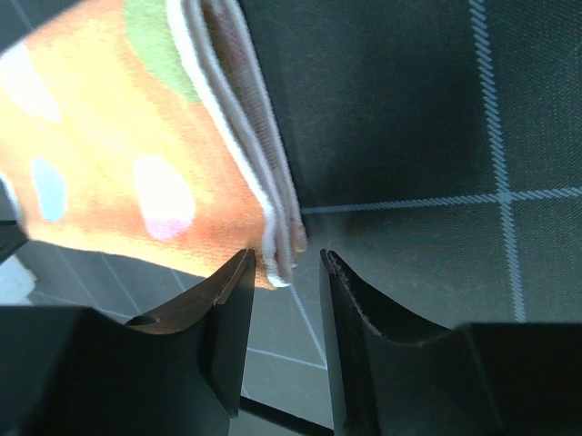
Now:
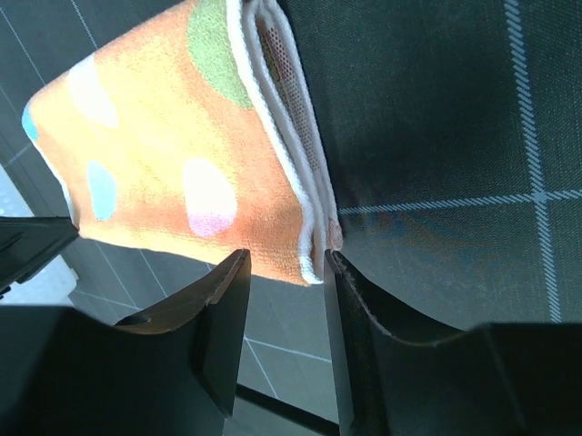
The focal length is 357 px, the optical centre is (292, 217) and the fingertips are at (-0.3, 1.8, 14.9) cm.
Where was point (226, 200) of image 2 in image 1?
[184, 200]
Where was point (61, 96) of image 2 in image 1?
out of view
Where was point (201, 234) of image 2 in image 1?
[159, 237]
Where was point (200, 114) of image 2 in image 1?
[147, 108]
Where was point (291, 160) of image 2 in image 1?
[248, 158]
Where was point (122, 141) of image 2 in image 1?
[65, 137]
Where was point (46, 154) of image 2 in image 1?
out of view
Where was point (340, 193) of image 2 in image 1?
[301, 192]
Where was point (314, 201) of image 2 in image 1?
[275, 201]
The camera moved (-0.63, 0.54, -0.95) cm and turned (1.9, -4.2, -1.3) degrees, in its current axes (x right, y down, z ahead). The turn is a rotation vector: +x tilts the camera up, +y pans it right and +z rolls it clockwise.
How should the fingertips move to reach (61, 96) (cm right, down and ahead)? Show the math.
Same point in image 1: out of view, so can't triangulate
Depth ≈ 22.1 cm
Right of the camera ≈ -14.5 cm
Down from the camera ≈ -7.6 cm
From the fingertips = (right, down, depth) − fingertips = (-14.5, -7.6, 22.1) − (-0.3, 1.8, 14.9) = (-14.2, -9.4, 7.2) cm
Would the fingertips close on that exact spot? no
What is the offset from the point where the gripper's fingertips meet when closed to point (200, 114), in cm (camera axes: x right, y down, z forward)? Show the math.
Same point in image 1: (147, 108)
Lens distortion: small
Corrected for the turn = (147, 108) rotated by (-1.9, 4.2, 1.3) degrees = (180, 121)
Disparity in x = 180 − 200 = -20 px
Pixels from centre = 180 − 292 = -112 px
Depth = (focal length × move right − pixels from centre × move ahead) / disparity = (357 × (-0.63) − (-112) × (-0.95)) / (-20) = (-224.91 − 106.4) / (-20) = -331.31 / (-20) = 16.6 cm
Right of the camera = (x − centre x) × depth / focal length = (200 − 292) × 16.6 / 357 = -4.3 cm
Down from the camera = (y − centre y) × depth / focal length = (114 − 217) × 16.6 / 357 = -4.8 cm
From the fingertips = (right, down, depth) − fingertips = (-4.3, -4.8, 16.6) − (-0.3, 1.8, 14.9) = (-4.0, -6.6, 1.7) cm
Would the fingertips close on that exact spot? no
